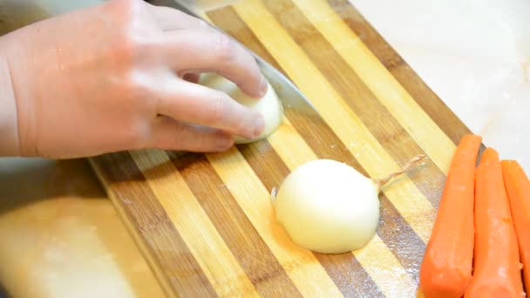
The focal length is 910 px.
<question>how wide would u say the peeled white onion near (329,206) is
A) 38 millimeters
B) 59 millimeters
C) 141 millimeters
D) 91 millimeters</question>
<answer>B) 59 millimeters</answer>
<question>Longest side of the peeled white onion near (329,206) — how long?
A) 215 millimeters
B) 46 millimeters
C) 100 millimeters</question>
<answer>C) 100 millimeters</answer>
